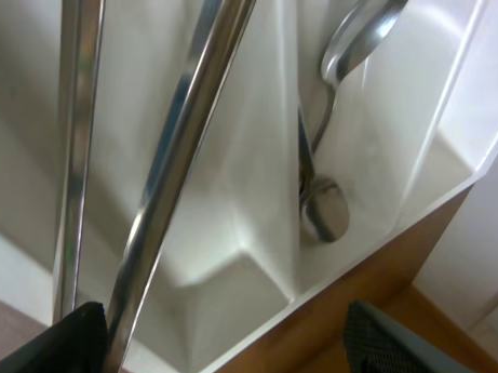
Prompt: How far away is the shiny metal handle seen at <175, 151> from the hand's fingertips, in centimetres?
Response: 4.7

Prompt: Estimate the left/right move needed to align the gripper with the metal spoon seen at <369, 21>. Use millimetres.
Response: right 68

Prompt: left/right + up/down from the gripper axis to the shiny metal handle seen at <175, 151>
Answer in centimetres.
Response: left 1.3, up 4.1

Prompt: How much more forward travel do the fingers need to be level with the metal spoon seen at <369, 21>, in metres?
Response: 0.113

